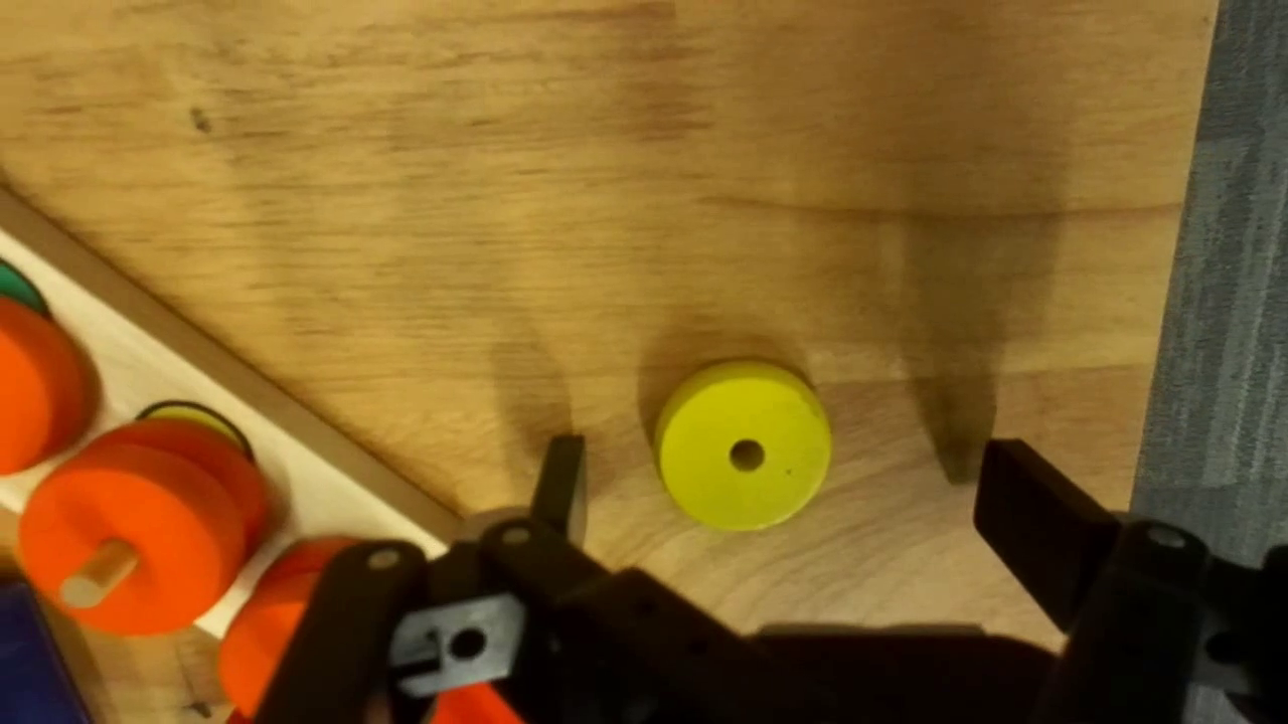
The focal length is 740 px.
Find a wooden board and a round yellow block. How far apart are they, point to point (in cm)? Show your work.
Wooden board: at (117, 358), depth ≈ 14.4 cm
Round yellow block: at (694, 467), depth ≈ 15.3 cm
Gap across the image ≈ 11.5 cm
Depth gap = 15.3 − 14.4 = 0.9 cm
Straight-line distance = √(gap across the image² + depth gap²) = √(11.5² + 0.9²) = 11.5 cm
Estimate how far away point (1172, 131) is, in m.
0.14
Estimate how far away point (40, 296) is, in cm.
14.0
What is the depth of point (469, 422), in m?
0.16
